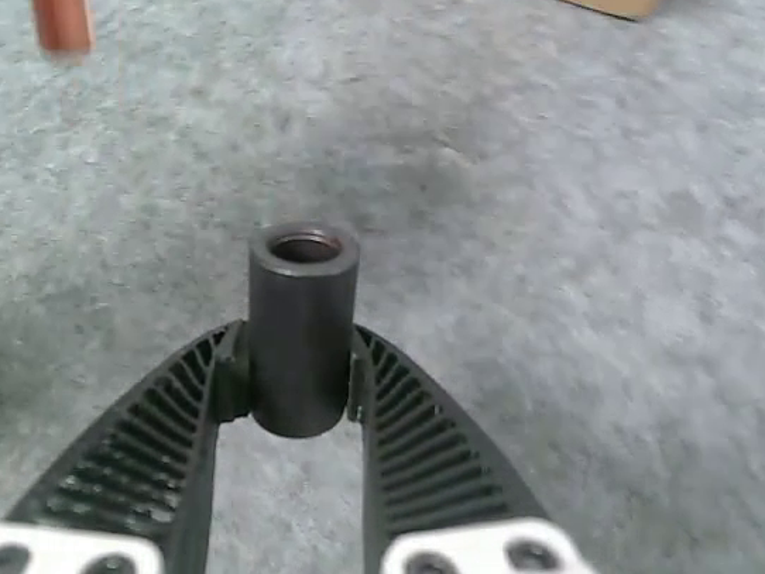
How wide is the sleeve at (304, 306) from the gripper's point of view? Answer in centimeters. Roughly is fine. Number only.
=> 2
